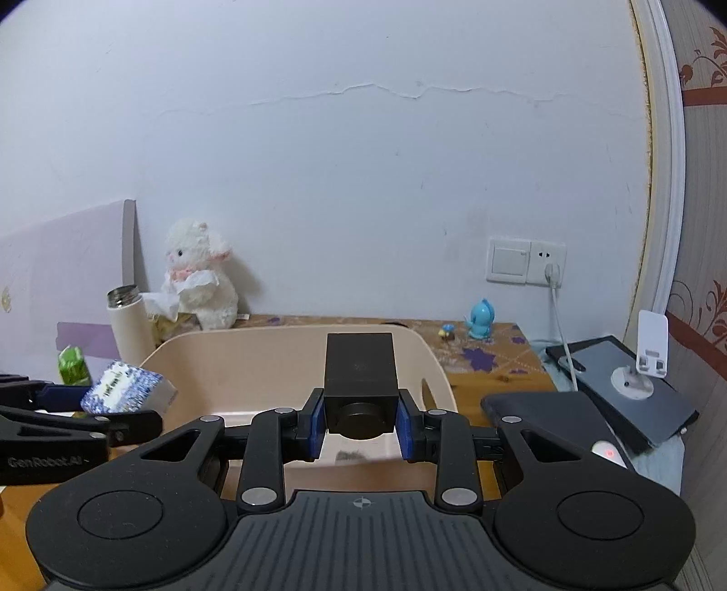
In this image, the depth of point (387,273) is roughly 0.659 m.
From the viewpoint of this photo, the dark box at pixel (360,387) is 0.127 m away.
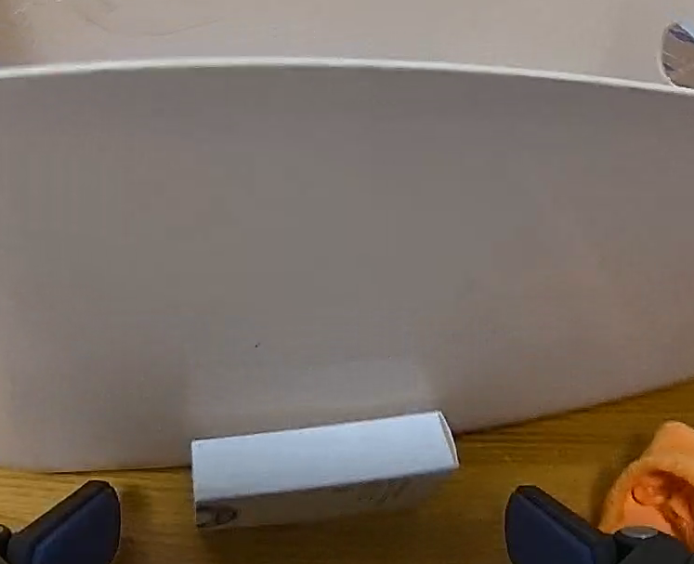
In this image, the depth of the small white box at pixel (323,478) is roughly 0.142 m.
From the viewpoint of this photo, the large beige plastic basket at pixel (314,240) is 0.113 m away.
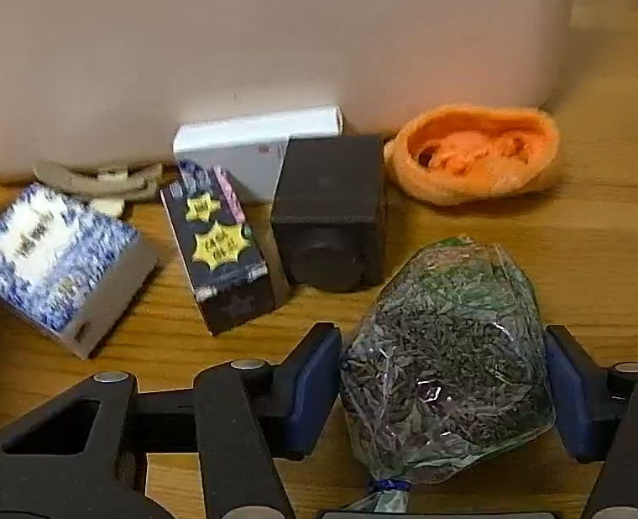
In this image, the depth of the dark cube at pixel (329,219) is roughly 0.183 m.
From the viewpoint of this photo, the white box at pixel (245,148) is 0.213 m away.
